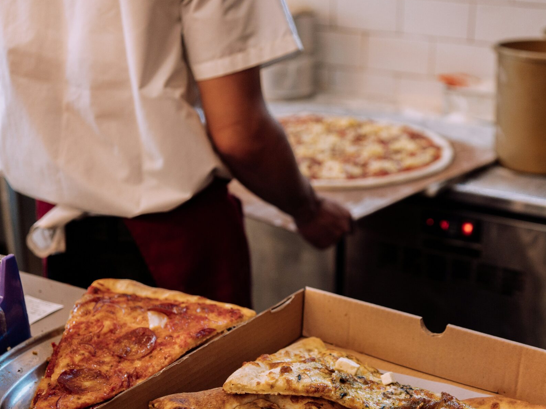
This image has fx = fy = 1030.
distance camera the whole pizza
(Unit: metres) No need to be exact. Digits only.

2.7

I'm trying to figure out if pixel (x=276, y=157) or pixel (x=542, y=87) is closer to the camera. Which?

pixel (x=276, y=157)

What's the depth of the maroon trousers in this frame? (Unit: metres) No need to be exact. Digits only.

1.9

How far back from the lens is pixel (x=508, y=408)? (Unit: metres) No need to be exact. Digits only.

1.4

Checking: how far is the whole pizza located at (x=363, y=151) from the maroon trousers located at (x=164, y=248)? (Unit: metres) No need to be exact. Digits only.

0.9

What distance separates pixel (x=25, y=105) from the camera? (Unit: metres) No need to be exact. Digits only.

1.7

